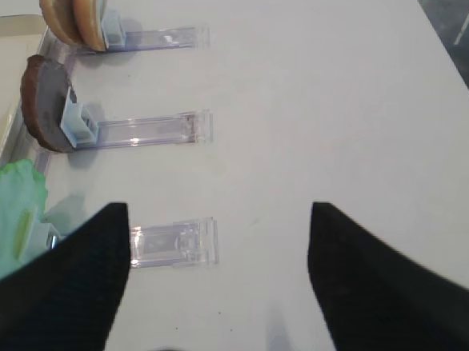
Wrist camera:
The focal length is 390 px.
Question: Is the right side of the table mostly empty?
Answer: Yes, the right side of the table is mostly empty.

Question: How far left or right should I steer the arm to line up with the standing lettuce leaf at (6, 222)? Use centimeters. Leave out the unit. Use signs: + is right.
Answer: -14.5

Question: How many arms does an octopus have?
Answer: An octopus has eight arms.

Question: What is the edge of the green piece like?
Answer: Its edge is wavy.

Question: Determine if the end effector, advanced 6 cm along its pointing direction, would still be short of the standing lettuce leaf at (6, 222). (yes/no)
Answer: Yes

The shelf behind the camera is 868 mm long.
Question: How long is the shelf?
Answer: The shelf is 868 mm long.

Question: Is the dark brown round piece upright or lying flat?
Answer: It is standing upright.

